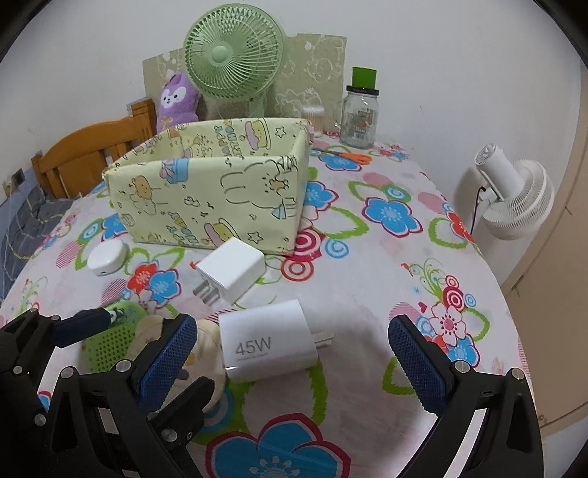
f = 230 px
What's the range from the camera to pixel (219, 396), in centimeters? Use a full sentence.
The distance from the camera to pixel (219, 396) is 11.6 cm.

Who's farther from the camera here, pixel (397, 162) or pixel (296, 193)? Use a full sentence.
As for pixel (397, 162) and pixel (296, 193), the farther away is pixel (397, 162).

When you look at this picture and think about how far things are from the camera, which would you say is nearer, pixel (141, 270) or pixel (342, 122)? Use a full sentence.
Of pixel (141, 270) and pixel (342, 122), the one in front from the camera's view is pixel (141, 270).

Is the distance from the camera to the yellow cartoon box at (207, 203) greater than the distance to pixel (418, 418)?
yes

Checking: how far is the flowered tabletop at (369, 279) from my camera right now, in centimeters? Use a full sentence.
From where the picture was taken, the flowered tabletop at (369, 279) is about 19.8 cm away.

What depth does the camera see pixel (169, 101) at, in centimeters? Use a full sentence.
The picture puts pixel (169, 101) at a depth of 46.3 cm.

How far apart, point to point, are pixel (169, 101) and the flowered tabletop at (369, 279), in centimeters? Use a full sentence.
Pixel (169, 101) and the flowered tabletop at (369, 279) are 61.8 cm apart.

